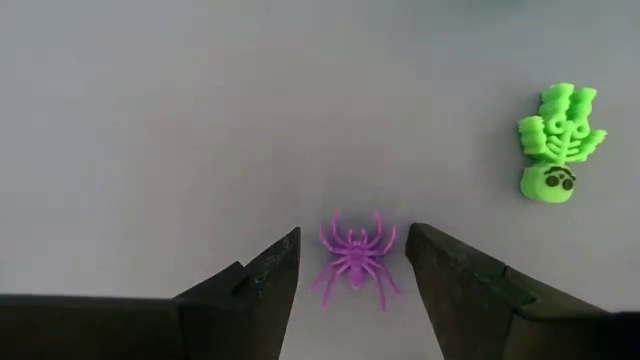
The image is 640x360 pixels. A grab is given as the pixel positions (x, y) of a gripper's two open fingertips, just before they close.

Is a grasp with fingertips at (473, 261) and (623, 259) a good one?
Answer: No

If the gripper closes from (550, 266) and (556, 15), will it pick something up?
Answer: Yes

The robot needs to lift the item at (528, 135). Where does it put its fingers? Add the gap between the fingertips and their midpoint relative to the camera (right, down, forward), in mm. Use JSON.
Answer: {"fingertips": [[475, 149], [628, 137]], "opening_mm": 42, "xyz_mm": [64, -11, 91]}

